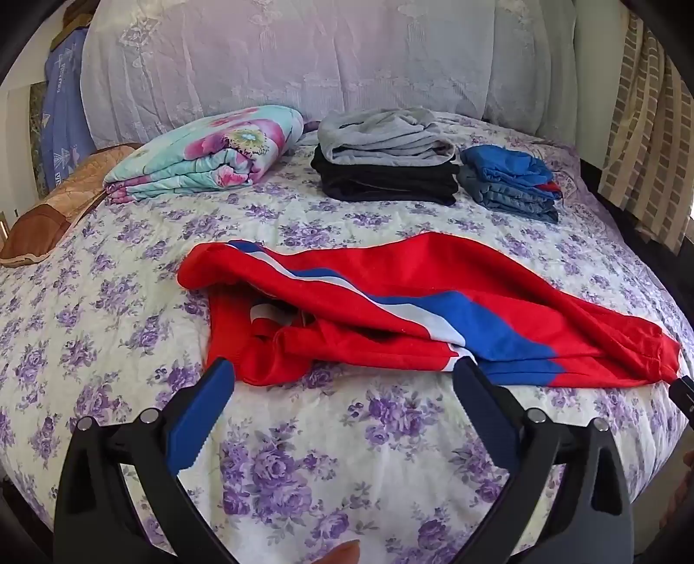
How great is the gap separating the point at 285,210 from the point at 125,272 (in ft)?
0.837

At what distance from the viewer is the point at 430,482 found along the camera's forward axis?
0.129 m

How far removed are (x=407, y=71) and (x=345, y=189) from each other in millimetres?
538

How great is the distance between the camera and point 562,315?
8.45 inches

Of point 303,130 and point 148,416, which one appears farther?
point 303,130

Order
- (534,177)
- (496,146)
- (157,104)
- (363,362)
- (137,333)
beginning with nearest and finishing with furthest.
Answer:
(363,362)
(137,333)
(534,177)
(496,146)
(157,104)

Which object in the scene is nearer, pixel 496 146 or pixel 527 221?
pixel 527 221

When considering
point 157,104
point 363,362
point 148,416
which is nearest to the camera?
point 148,416

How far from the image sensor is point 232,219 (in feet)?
1.141

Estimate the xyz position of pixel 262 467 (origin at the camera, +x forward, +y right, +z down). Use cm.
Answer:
(13.3, -5.1, 11.5)

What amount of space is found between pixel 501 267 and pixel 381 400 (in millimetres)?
197

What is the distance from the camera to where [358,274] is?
268 millimetres

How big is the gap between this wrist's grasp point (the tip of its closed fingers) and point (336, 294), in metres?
0.060

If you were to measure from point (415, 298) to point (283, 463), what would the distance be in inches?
6.56

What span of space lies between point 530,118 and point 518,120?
62mm

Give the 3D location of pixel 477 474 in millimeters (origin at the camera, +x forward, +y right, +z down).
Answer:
(128, 90, 127)

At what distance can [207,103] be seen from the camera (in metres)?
0.649

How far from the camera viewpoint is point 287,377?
0.567 feet

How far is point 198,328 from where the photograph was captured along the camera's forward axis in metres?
0.201

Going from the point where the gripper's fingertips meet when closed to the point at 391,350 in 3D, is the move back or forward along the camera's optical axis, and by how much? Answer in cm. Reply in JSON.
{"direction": "forward", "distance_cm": 3.4}

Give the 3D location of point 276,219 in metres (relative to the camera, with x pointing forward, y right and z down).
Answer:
(0.369, -0.096, -0.095)

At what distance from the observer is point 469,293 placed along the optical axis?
0.741 feet

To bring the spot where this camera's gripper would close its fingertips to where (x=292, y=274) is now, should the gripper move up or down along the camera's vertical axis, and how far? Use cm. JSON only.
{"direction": "up", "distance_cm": 4.4}

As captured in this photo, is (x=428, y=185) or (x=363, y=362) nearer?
(x=363, y=362)

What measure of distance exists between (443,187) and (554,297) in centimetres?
29.6

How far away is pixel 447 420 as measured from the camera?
0.537 ft

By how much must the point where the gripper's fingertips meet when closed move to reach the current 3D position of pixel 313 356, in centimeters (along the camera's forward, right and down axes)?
(3.4, -1.9, 1.0)
